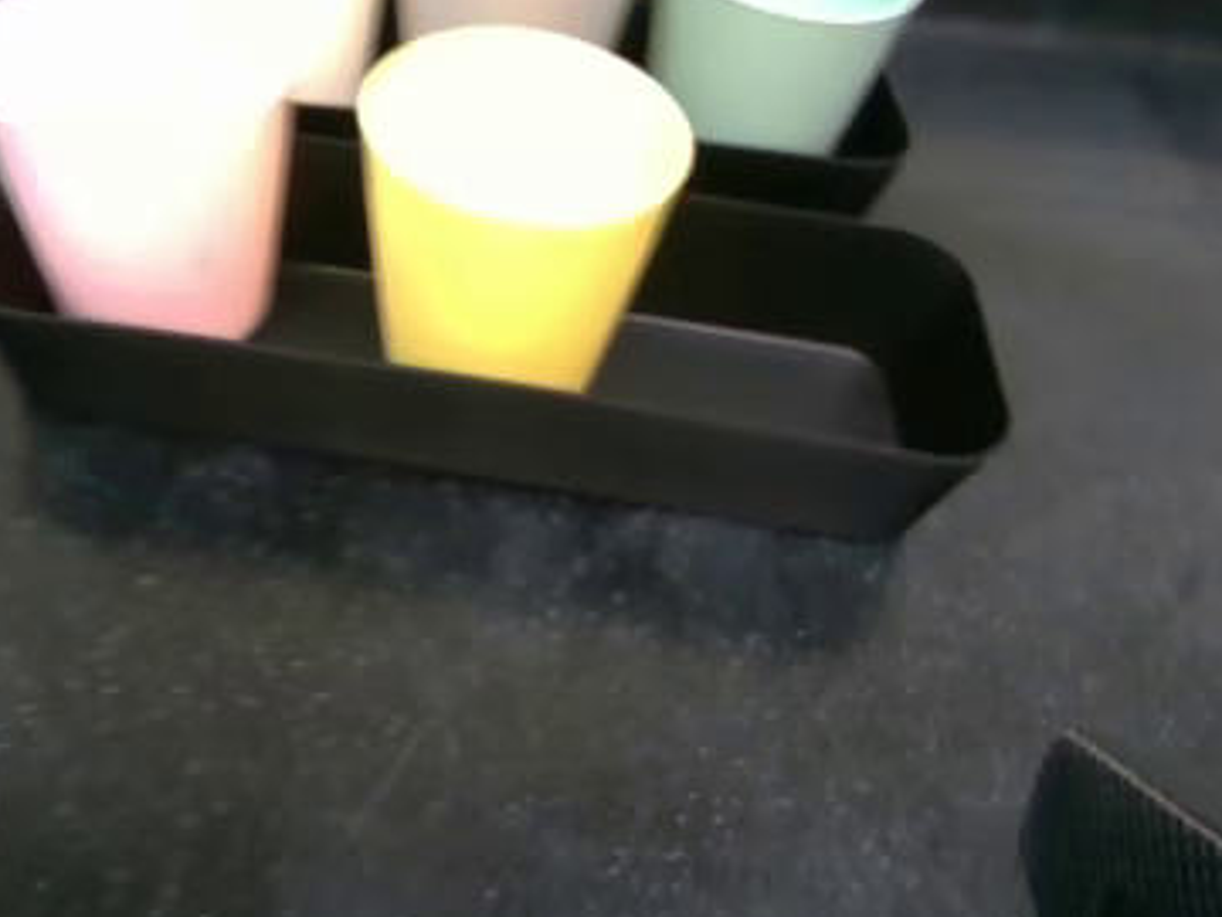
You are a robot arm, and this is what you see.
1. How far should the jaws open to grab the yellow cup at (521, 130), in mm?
About 69 mm.
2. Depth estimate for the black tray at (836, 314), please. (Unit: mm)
About 343 mm.
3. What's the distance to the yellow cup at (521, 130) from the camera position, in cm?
About 29.0 cm.
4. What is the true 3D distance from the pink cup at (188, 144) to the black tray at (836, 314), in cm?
About 20.4 cm.
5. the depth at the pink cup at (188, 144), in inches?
About 10.0 in.
